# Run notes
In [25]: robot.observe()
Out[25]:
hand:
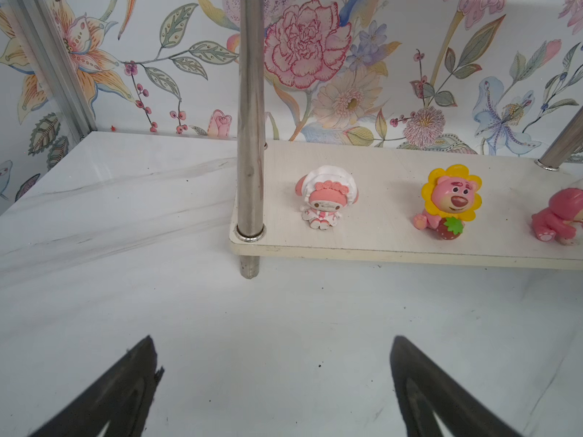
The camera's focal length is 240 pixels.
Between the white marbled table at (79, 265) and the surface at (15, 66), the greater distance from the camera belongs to the surface at (15, 66).
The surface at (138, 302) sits 24.4 cm from the camera.
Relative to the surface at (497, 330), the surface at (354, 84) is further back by 21.3 cm.
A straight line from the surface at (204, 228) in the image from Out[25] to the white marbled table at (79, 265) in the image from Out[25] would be 14.1 cm long.
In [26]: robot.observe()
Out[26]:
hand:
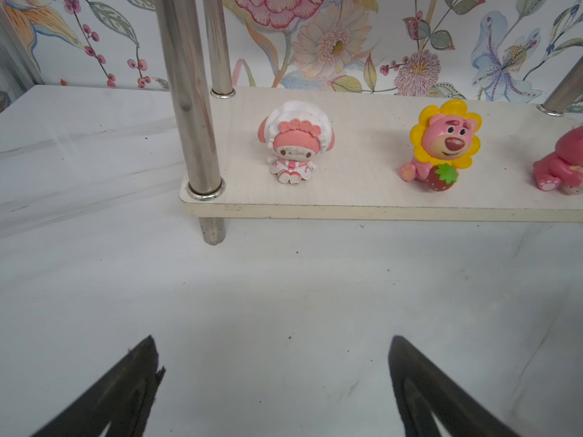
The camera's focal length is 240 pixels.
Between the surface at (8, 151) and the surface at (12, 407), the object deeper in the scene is the surface at (8, 151).
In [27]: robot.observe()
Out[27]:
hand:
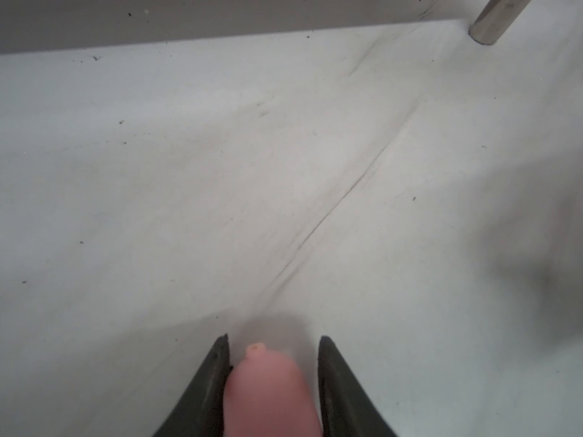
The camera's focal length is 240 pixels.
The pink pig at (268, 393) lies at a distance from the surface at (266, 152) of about 10.2 cm.
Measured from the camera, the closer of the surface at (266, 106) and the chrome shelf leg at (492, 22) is the surface at (266, 106).
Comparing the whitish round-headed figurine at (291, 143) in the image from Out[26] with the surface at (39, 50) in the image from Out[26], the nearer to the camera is the whitish round-headed figurine at (291, 143) in the image from Out[26].
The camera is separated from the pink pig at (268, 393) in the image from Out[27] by 7.7 cm.
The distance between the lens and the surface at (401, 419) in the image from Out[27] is 10.0 cm.
